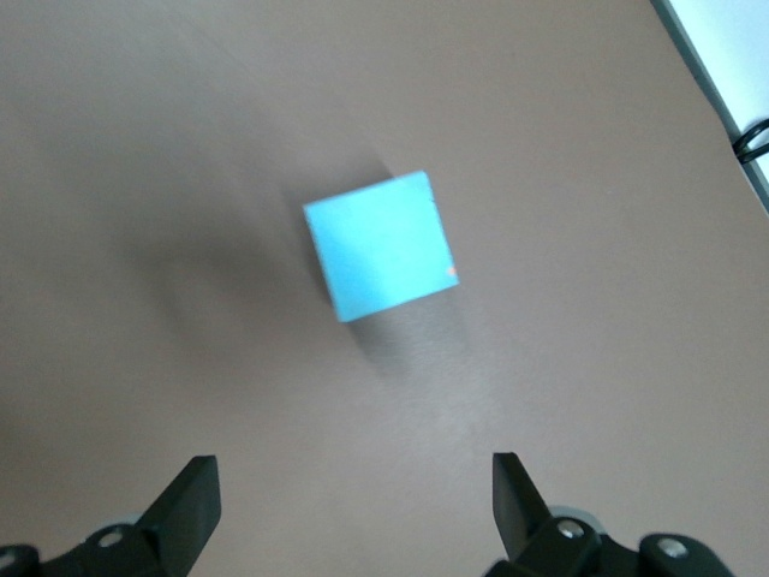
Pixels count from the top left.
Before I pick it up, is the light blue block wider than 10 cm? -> no
